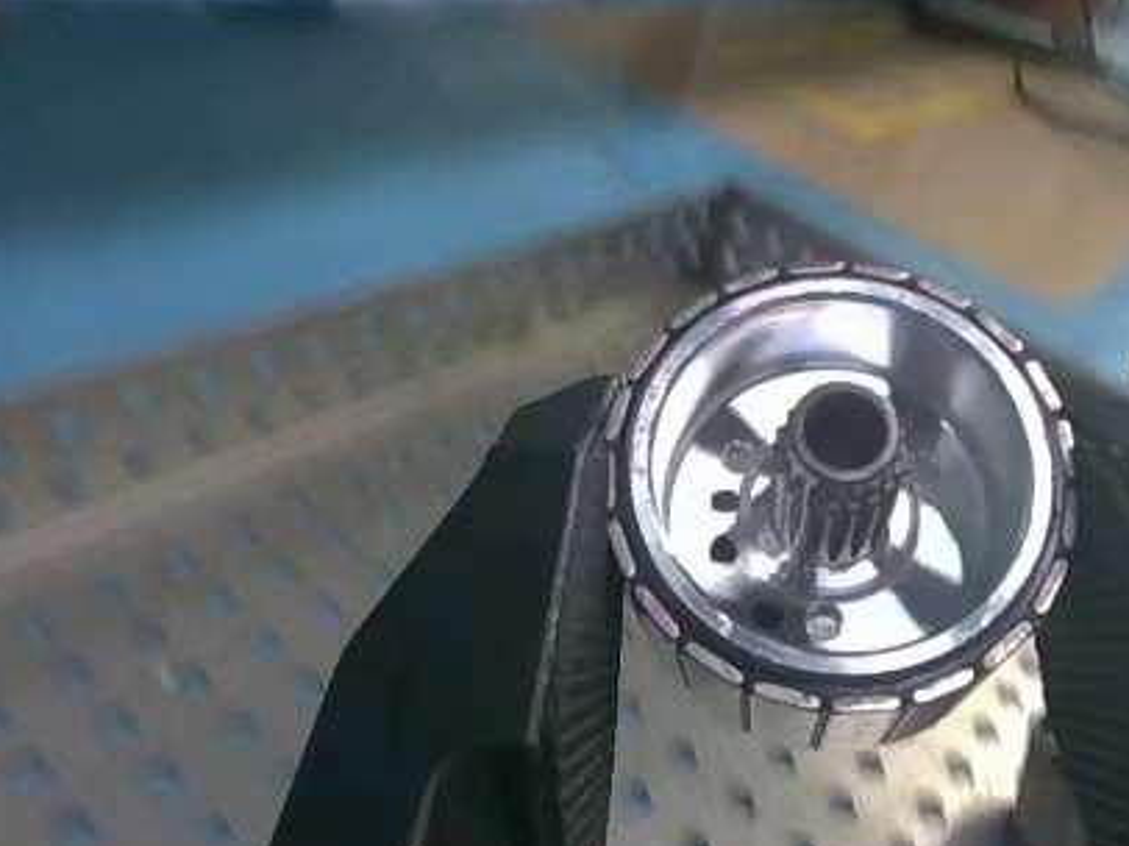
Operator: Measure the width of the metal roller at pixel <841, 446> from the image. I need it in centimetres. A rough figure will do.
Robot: 4 centimetres
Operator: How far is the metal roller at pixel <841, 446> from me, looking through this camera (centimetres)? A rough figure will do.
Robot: 9 centimetres
